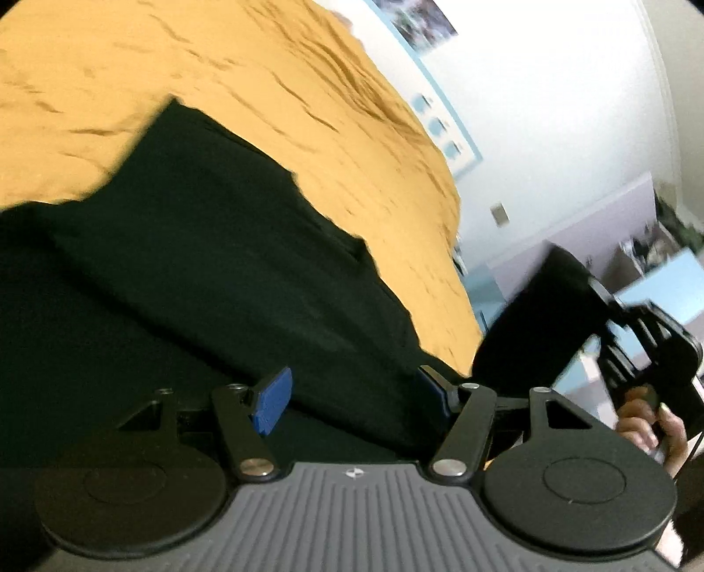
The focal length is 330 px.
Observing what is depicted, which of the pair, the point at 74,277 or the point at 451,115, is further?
the point at 451,115

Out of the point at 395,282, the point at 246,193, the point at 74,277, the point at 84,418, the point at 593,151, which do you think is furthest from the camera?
the point at 593,151

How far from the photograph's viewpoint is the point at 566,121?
4.928ft

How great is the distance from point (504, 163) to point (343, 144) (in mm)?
1400

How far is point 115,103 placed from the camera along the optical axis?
0.219 m

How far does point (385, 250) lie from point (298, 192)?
0.294 m

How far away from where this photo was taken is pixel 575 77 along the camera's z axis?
1.305 m

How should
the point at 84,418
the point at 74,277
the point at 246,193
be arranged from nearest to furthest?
1. the point at 84,418
2. the point at 74,277
3. the point at 246,193

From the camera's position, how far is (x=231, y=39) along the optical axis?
531 millimetres

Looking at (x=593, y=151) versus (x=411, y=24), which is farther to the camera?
(x=593, y=151)

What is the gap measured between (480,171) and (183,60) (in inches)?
73.14

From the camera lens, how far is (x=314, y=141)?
0.642 metres

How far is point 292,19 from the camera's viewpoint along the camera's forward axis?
0.929 metres

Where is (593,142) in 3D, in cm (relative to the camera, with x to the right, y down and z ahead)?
(158.3, -102.9, 154.6)

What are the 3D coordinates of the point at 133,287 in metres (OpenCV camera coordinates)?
(-0.135, -0.008, 0.172)

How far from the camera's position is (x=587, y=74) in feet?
4.140

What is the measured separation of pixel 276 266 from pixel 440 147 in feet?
5.792

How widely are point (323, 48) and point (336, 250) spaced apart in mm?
1151

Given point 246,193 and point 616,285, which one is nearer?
point 246,193

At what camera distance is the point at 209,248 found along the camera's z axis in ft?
0.797

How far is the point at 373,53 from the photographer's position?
4.537ft

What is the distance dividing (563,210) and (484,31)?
1303 mm

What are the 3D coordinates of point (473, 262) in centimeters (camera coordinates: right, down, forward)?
(87.9, -26.9, 225.7)
